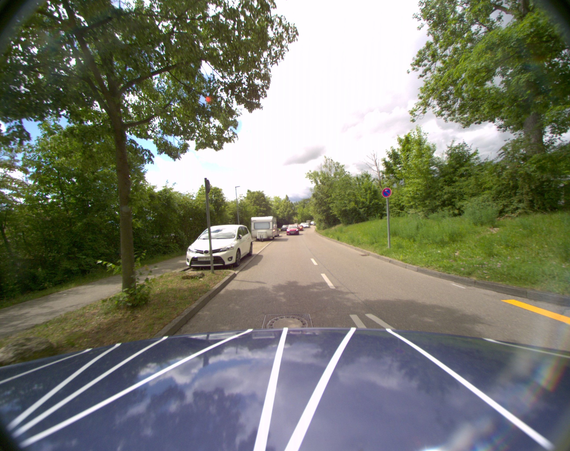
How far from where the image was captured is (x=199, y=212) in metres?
14.4

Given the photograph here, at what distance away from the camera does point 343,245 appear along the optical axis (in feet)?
47.4

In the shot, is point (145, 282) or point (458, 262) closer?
point (145, 282)

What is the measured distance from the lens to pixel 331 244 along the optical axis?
1656cm

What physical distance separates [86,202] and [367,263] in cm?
1121

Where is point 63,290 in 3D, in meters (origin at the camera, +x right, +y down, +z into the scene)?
(-6.31, 1.77, 5.67)

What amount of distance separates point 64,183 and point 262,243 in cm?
1314

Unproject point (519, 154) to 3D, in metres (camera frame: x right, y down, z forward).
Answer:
(9.91, -3.09, 8.51)

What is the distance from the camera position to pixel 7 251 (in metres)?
5.27

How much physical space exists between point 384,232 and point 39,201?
1532cm

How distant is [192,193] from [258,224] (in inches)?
275

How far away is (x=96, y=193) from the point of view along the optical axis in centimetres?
666

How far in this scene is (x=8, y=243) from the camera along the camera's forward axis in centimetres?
508

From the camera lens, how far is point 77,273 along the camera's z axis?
6.40 metres

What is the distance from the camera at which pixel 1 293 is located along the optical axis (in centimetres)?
490

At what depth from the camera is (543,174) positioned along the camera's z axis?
665 centimetres

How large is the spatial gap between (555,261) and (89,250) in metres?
14.0

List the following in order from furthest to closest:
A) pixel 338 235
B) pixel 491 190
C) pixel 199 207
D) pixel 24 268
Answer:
pixel 338 235 → pixel 199 207 → pixel 491 190 → pixel 24 268

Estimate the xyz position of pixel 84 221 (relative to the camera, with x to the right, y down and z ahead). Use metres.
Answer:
(-6.89, -0.21, 6.85)

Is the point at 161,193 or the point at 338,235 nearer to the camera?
the point at 161,193

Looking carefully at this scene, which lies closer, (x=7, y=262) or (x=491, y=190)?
(x=7, y=262)

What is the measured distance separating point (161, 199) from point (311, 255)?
336 inches

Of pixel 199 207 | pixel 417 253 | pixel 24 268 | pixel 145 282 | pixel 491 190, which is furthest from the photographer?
pixel 199 207
